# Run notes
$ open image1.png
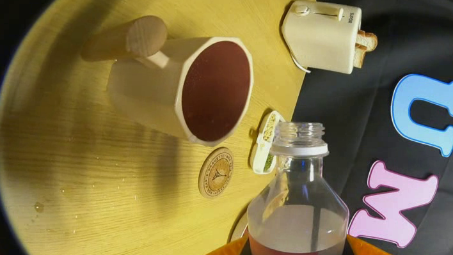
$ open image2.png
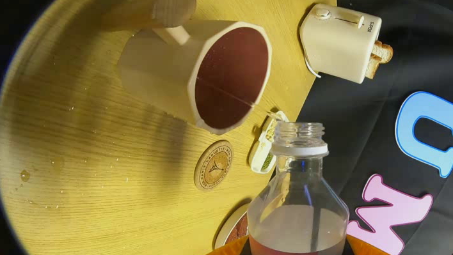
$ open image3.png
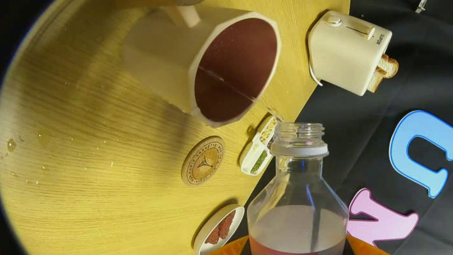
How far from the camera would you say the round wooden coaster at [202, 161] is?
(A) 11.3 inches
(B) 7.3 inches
A
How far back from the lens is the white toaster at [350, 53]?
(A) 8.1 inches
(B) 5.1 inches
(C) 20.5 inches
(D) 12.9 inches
D
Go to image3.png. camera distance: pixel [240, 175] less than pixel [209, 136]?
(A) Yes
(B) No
B
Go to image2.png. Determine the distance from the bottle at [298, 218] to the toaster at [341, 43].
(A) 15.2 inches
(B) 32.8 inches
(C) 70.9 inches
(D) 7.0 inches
A
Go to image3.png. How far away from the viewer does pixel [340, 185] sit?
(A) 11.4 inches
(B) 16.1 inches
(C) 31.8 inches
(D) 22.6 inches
D
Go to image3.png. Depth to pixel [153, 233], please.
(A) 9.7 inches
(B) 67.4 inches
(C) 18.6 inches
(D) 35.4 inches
A
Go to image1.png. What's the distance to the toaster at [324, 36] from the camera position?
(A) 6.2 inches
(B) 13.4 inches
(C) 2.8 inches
B
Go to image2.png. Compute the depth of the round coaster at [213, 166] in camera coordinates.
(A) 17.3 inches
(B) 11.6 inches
B
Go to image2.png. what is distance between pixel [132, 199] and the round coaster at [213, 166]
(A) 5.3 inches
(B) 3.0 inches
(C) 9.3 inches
A
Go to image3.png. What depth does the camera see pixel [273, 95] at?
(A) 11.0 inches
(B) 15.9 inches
B
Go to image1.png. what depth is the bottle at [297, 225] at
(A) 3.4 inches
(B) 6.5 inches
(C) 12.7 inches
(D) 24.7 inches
A
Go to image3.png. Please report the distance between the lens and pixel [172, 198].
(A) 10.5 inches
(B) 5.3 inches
A
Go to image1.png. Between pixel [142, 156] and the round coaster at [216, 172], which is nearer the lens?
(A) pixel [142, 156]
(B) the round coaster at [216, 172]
A
